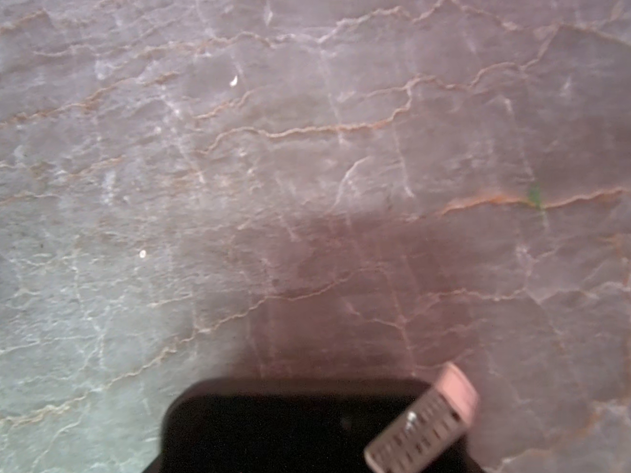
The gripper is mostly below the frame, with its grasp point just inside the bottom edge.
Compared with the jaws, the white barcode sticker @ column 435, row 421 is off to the right.
